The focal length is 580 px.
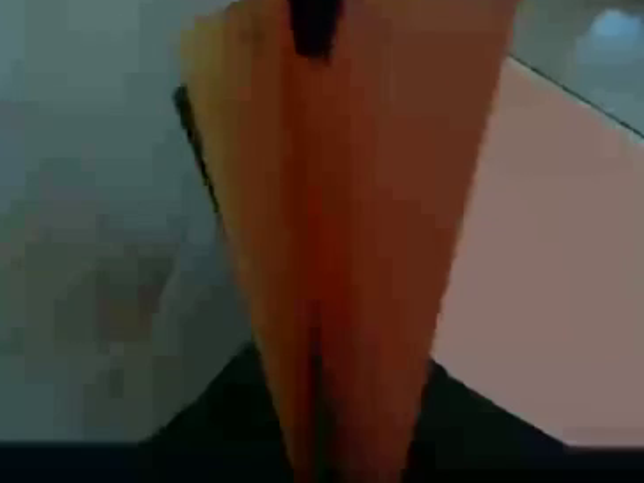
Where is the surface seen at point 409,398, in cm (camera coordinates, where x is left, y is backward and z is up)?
(-0.9, -6.6, -1.8)

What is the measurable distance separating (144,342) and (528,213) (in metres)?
0.134

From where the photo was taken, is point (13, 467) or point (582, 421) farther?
point (582, 421)

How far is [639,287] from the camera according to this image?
20.1 cm

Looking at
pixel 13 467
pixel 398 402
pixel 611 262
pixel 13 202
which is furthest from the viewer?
pixel 611 262

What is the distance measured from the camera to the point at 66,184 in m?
0.150

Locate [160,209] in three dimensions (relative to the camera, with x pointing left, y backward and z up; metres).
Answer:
(0.045, -0.155, 0.009)

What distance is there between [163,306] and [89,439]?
3.5 centimetres

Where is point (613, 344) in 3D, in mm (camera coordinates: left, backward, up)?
(-87, -185, -31)

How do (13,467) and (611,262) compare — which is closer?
(13,467)

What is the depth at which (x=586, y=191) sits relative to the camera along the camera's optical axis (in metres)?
0.216

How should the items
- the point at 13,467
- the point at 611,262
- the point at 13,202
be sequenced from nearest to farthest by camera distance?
the point at 13,467 < the point at 13,202 < the point at 611,262

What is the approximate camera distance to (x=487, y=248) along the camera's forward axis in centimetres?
18.8

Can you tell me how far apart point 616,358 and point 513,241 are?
4.5 centimetres

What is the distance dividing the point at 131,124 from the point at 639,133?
0.657ft

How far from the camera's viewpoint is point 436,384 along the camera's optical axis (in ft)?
0.238

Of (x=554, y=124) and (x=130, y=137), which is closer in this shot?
(x=130, y=137)

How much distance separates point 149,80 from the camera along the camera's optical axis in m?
0.177

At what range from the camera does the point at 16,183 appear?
14.4cm

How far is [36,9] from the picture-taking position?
6.92 inches

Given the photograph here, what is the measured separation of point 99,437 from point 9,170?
0.248 ft

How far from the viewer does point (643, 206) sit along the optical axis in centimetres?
22.2

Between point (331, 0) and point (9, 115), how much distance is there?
11.0 centimetres
